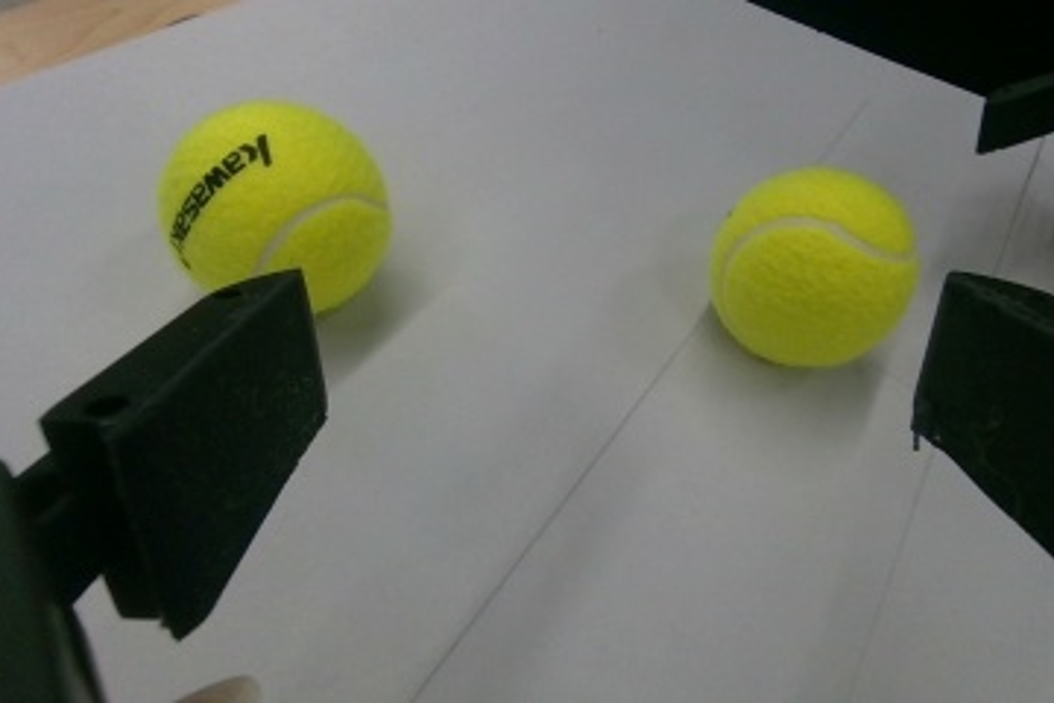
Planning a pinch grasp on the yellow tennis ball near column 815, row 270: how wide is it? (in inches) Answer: 2.5
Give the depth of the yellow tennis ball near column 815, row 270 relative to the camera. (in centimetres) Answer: 18.8
